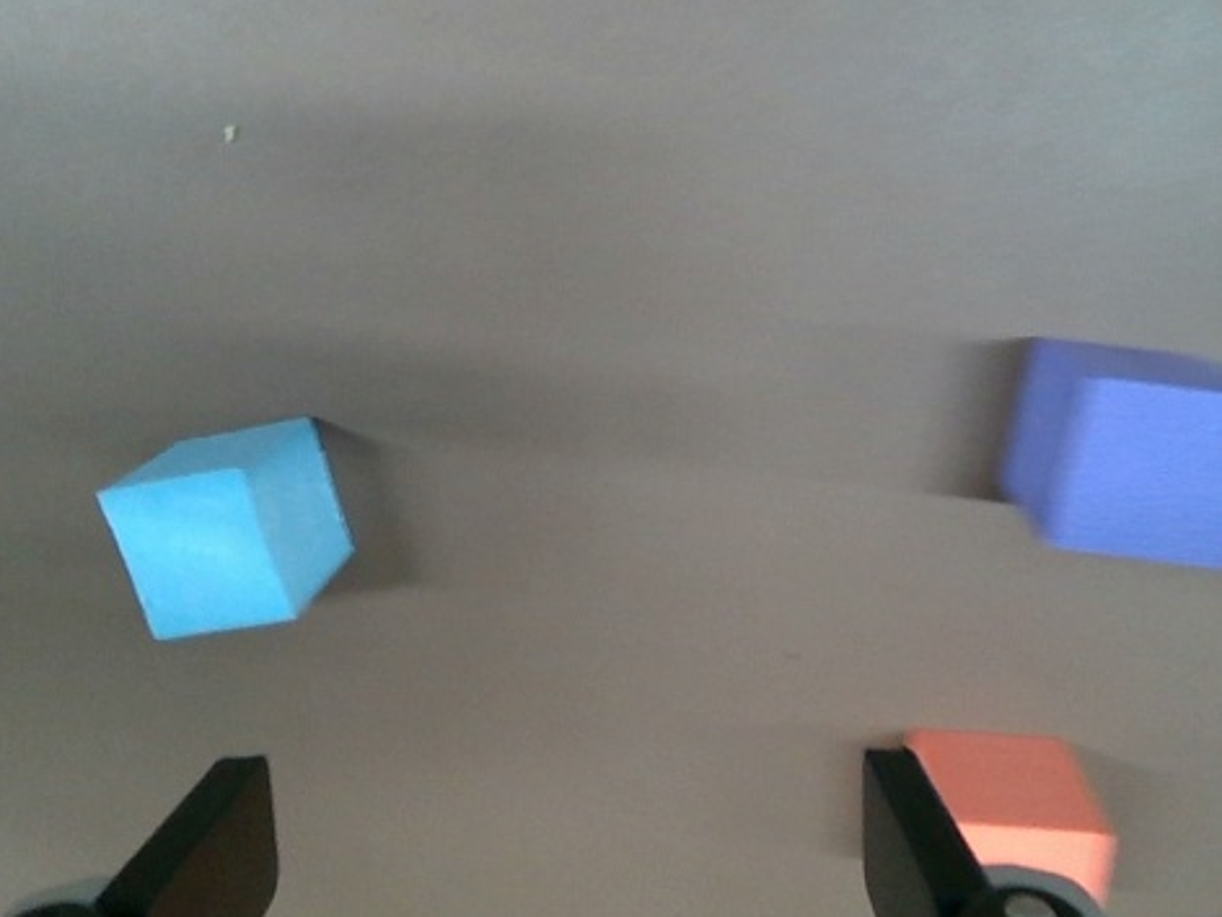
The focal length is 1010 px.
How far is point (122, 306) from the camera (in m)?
0.398
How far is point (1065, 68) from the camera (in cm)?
34.1
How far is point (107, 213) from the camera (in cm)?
38.6
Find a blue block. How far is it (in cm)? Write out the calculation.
Pixel: (229, 529)
Opposite edges: (127, 566), (337, 498)
Apparent size = √((337 − 127)² + (566 − 498)²) = 221 px
Real size ≈ 8.0 cm
Depth = focal length × real size ÷ apparent size = 1010 × 8.0 ÷ 221 = 36.6 cm
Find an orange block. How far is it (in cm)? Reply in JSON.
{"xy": [1023, 804], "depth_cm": 38.7}
